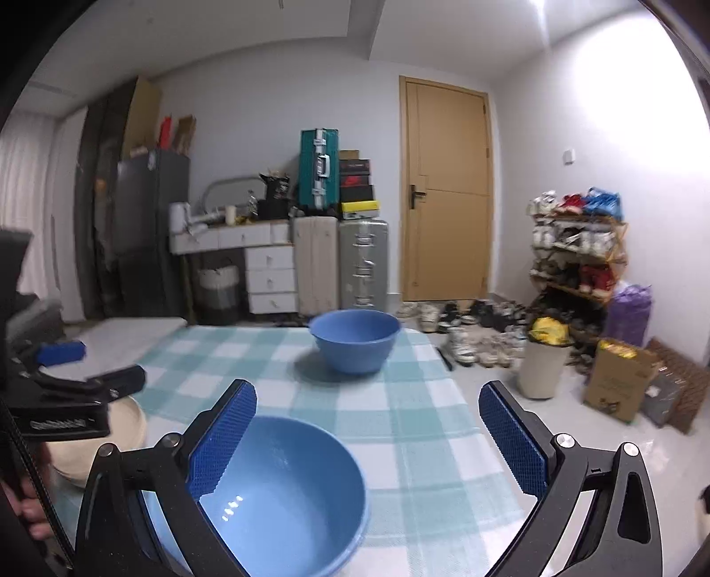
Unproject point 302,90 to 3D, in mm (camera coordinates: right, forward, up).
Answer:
(-578, 1795, 1925)

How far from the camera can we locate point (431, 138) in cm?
205.2

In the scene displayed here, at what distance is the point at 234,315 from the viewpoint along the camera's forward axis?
1.882 metres

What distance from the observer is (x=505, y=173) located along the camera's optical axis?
212.1cm

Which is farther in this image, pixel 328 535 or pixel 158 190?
pixel 158 190

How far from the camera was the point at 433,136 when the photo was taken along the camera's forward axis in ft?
6.710

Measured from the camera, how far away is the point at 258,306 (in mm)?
1851

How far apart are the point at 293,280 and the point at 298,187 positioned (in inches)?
25.91

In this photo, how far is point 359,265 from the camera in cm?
181.3

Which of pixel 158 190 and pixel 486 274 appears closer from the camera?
pixel 158 190

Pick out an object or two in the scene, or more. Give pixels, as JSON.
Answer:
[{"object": "cream plates", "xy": [119, 426]}]

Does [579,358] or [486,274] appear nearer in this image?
[579,358]

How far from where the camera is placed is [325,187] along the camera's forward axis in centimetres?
170.1

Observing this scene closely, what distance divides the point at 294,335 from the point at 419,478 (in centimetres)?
46.8

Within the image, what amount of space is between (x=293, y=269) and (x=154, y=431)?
159.8 centimetres

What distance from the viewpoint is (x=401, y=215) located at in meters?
2.241

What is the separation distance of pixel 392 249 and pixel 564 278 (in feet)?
4.698

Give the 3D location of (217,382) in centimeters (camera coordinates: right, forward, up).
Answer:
(-26.9, 42.2, -13.5)
